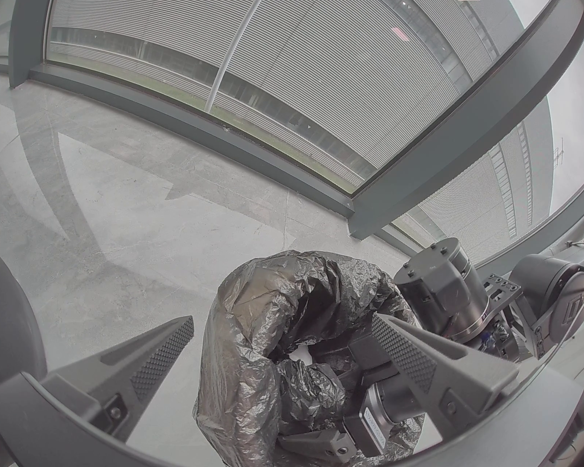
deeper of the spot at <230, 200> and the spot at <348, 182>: The spot at <348, 182>
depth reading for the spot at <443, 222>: 84 cm
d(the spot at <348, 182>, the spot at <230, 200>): 43 cm
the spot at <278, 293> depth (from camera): 12 cm
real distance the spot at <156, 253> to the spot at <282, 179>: 40 cm
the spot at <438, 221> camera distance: 83 cm
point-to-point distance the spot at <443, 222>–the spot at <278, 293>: 109 cm
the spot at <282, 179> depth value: 56 cm
